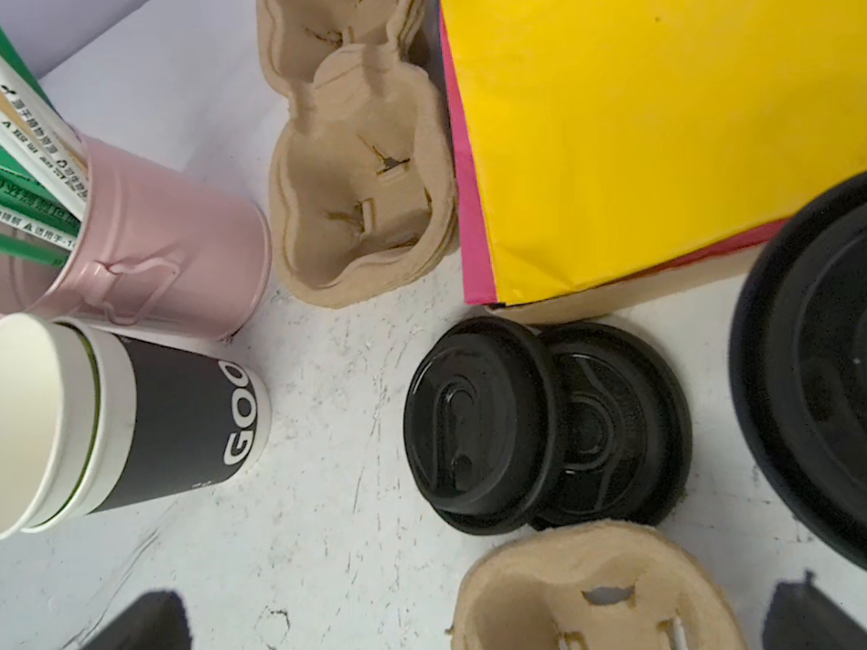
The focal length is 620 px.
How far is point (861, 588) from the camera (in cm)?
22.1
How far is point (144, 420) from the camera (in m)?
0.28
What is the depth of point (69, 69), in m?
0.54
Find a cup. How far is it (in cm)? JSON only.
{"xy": [92, 419], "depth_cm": 26.0}
